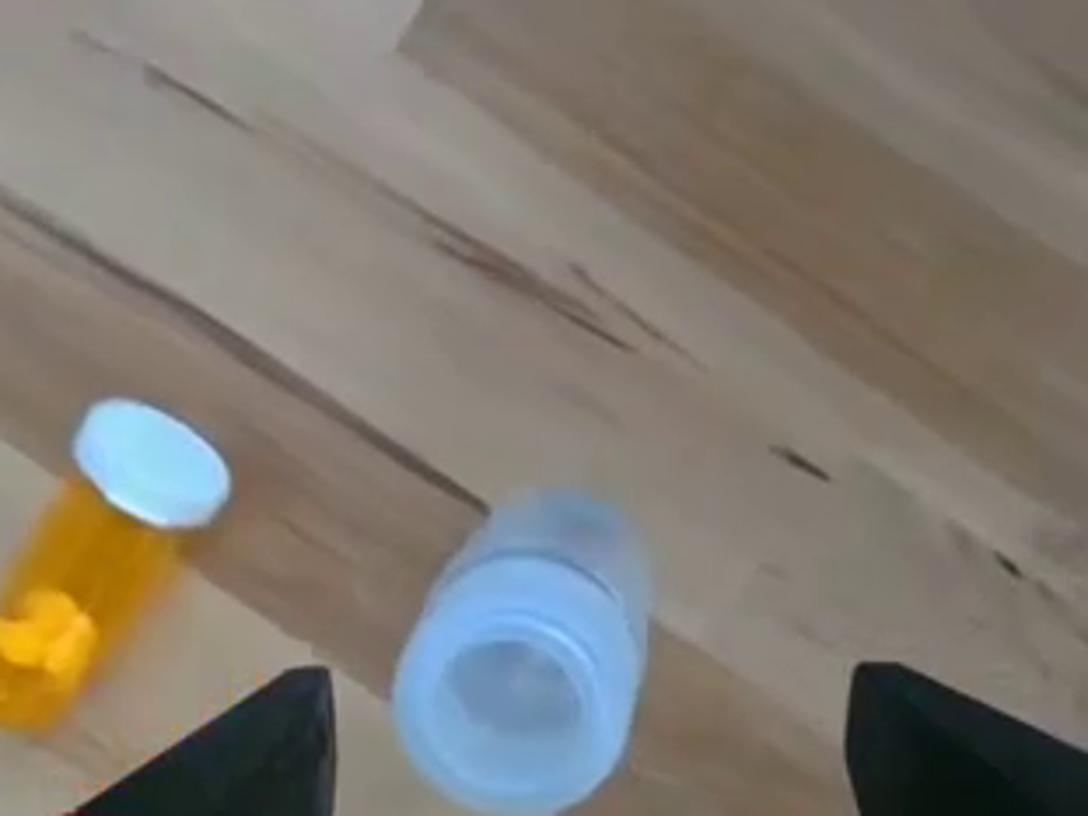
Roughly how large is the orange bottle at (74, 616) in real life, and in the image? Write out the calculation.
Real size ≈ 6.8 cm
Opposite edges: (18, 728), (175, 419)
Size in the image = √((175 − 18)² + (728 − 419)²) = 347 px
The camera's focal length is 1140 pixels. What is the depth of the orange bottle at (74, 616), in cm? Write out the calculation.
Depth = focal length × real size / size in the image = 1140 × 6.8 / 347 = 22.3 cm
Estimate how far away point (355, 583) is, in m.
0.22
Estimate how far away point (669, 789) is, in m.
0.22
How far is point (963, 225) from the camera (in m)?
0.18
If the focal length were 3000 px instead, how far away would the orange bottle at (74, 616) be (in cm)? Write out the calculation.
Depth = focal length × real size / size in the image = 3000 × 6.8 / 347 = 58.8 cm
